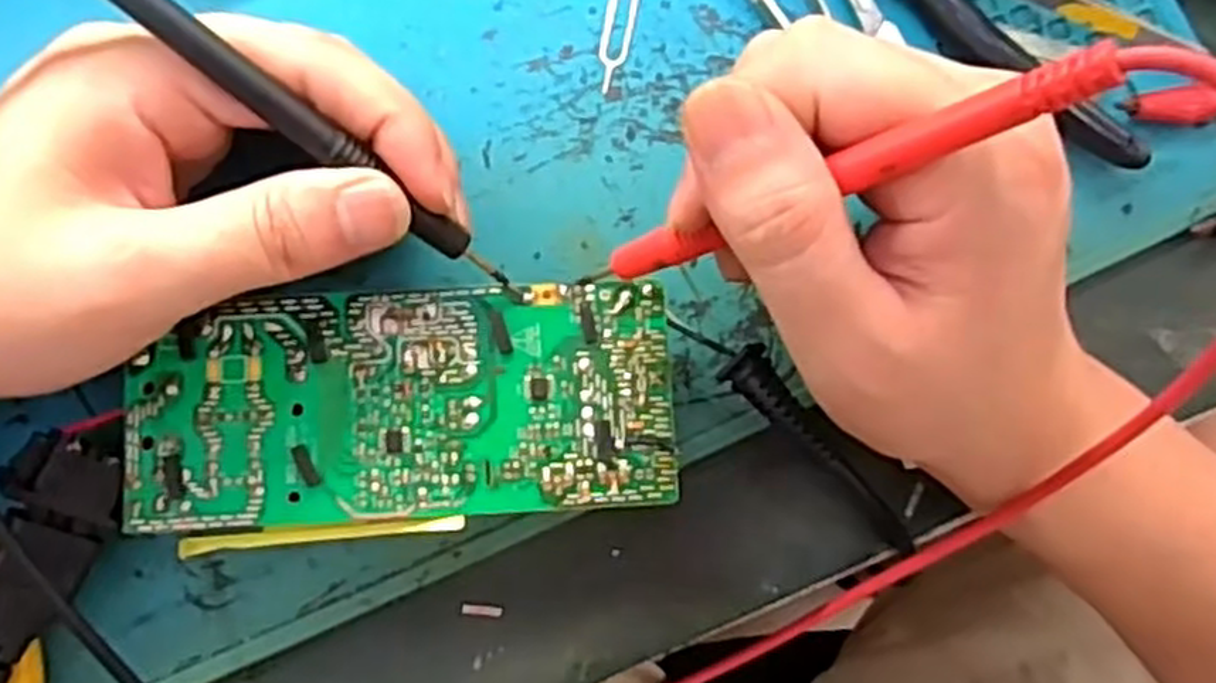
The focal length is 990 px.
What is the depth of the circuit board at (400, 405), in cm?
25.4
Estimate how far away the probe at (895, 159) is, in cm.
20.0
